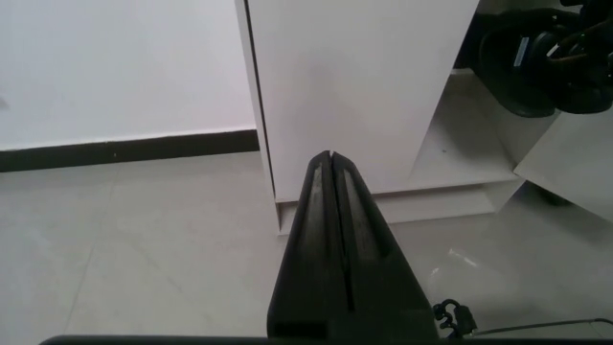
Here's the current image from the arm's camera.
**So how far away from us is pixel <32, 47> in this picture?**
About 48.5 centimeters.

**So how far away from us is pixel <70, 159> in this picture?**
About 64.1 centimeters.

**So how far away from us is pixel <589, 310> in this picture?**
About 51.8 centimeters.

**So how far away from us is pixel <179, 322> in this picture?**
About 49.6 centimeters.

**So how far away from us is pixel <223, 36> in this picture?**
About 50.2 centimeters.

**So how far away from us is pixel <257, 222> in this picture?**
About 60.0 centimeters.

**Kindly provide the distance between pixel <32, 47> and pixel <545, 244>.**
About 96.0 centimeters.

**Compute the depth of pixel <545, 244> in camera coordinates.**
About 58.6 centimeters.

